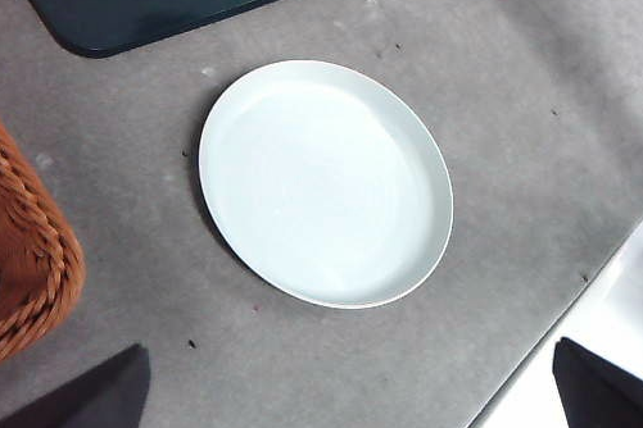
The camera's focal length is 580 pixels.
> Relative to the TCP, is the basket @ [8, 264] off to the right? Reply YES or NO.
NO
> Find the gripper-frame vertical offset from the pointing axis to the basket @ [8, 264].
Go 5.2 cm down.
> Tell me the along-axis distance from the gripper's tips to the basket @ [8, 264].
15.7 cm along the approach axis.
